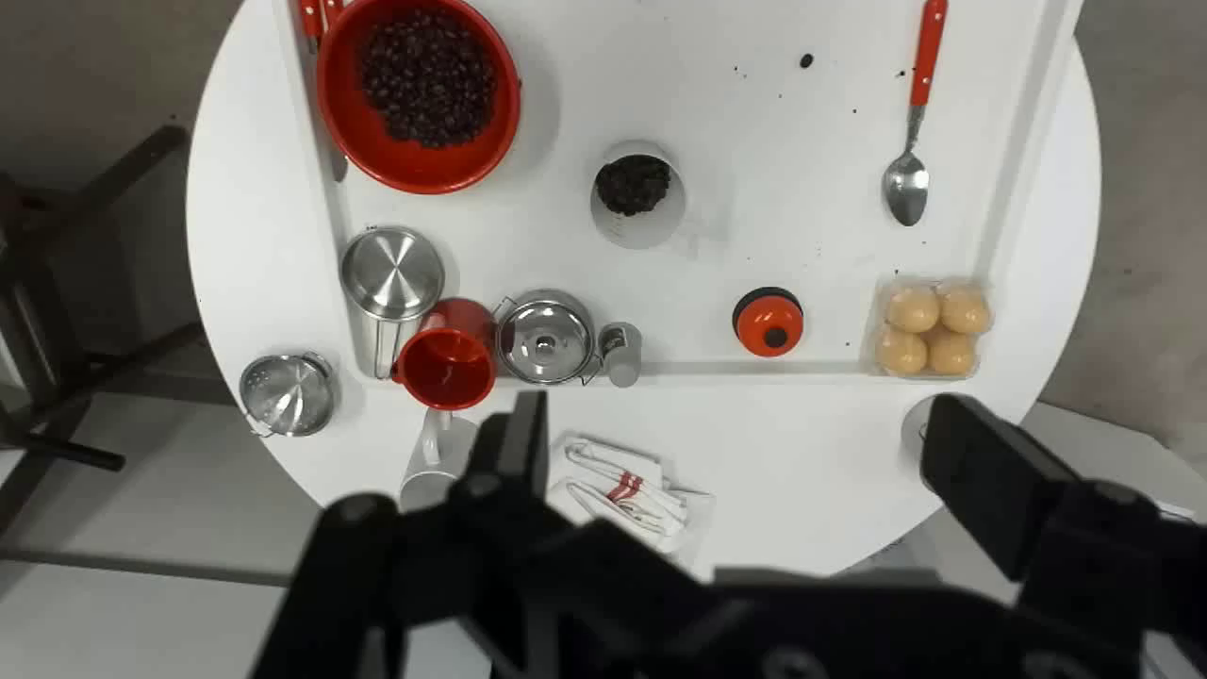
Prompt: If the red cup at (453, 372) were moved slightly leftward in the frame, would it get farther from the spoon at (906, 185) in the image?
Response: Yes.

Prompt: The gripper is over the grey shaker at (621, 355) and must go to the spoon at (906, 185). Which way across the image should it move, left or right?
Response: Right.

Prompt: With y measured upward from the image's bottom edge, which of the spoon at (906, 185) or the red cup at (453, 372) comes first when sorting by y ascending?
Response: The red cup.

